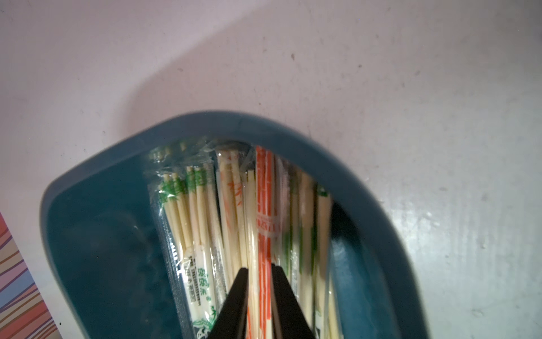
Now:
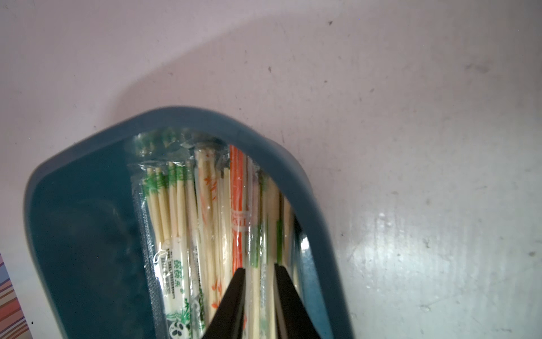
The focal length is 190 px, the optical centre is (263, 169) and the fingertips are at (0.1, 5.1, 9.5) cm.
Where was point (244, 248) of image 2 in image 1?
[273, 254]
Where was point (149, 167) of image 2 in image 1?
[165, 173]
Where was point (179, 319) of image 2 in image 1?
[206, 326]
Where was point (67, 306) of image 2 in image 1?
[93, 320]
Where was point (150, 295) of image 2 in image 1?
[175, 303]
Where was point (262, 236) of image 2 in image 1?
[294, 242]
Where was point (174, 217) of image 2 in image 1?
[195, 224]
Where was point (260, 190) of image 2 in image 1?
[291, 193]
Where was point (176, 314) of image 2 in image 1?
[203, 321]
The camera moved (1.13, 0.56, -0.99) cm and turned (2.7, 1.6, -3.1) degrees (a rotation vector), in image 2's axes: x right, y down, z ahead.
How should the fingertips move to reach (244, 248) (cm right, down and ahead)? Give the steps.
Match in image 1: (273, 254)
Lens distortion: small
Without the rotation = (273, 254) rotated by (-2.7, -1.6, 3.1) degrees = (263, 265)
Parallax in x = 263 - 244 = 19 px
Pixels from centre = 263 - 263 = 0 px
Depth = (focal length * move right - pixels from centre * move ahead) / parallax = (190 * 1.13 - 0 * (-0.99)) / 19 = (214.7 - 0) / 19 = 214.7 / 19 = 11.3 cm
Right of the camera ~ -1.2 cm
Down from the camera ~ 4.4 cm
Offset = (right, down, depth) - fingertips = (-1.2, 4.4, 11.3) - (0.1, 5.1, 9.5) = (-1.3, -0.7, 1.8) cm
Would the fingertips close on that exact spot? no
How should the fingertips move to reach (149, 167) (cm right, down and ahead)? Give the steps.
Match in image 1: (165, 173)
Lens distortion: small, but non-square pixels can throw off triangulation
Estimated depth ~ 12.8 cm
Right of the camera = (x - centre x) * depth / focal length = (149 - 263) * 12.8 / 190 = -7.7 cm
Down from the camera = (y - centre y) * depth / focal length = (167 - 169) * 12.8 / 190 = -0.1 cm
Offset = (right, down, depth) - fingertips = (-7.7, -0.1, 12.8) - (0.1, 5.1, 9.5) = (-7.8, -5.2, 3.3) cm
Would the fingertips close on that exact spot? no
